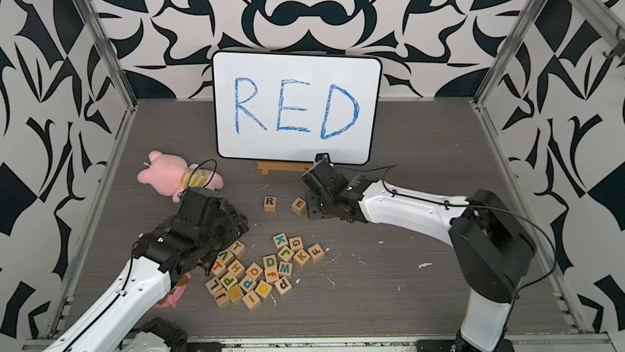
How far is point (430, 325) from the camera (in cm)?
80.9
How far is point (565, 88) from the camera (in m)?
0.90
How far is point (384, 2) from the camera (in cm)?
100.8
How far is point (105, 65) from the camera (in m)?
1.12
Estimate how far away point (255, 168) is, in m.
1.01
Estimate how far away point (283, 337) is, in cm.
78.7
